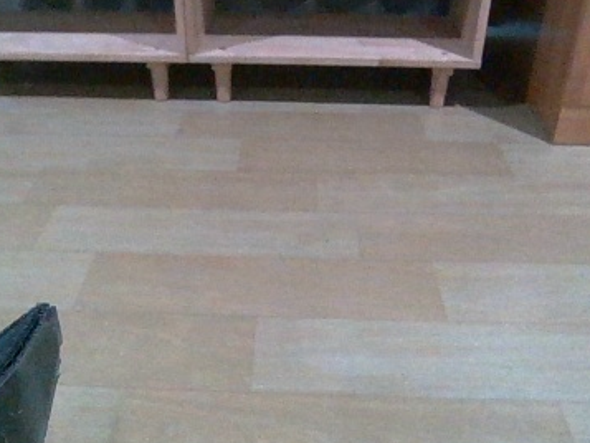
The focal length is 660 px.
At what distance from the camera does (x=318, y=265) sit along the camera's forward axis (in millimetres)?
937

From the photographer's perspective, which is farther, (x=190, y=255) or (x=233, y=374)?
(x=190, y=255)

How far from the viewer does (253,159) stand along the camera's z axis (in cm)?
116.7

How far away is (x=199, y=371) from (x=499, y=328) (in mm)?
380

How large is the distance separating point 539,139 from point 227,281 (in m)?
0.691

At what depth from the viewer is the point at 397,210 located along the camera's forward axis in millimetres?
1050

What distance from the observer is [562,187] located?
1.114 metres

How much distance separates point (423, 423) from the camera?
0.726m

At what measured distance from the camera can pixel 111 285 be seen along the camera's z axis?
891mm

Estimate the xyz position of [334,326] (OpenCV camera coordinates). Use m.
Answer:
(0.049, 0.131, 0.843)

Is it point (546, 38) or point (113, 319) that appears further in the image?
point (546, 38)

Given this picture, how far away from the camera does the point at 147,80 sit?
142.8cm

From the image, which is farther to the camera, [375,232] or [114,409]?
[375,232]

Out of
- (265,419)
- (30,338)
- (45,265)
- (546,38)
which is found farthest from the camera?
(546,38)

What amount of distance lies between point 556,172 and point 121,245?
0.742 meters

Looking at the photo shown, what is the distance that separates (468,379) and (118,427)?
0.397m

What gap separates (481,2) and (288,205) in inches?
22.79

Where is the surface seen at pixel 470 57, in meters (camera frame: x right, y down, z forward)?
(0.351, -0.331, 1.318)

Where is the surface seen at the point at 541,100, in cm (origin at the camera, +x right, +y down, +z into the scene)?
(47.6, -23.6, 127.7)

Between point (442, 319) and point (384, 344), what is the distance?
9.1 cm

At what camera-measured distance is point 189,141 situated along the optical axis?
47.71 inches

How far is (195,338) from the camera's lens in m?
0.818

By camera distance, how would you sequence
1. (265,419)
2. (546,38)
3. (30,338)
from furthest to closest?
(546,38)
(265,419)
(30,338)
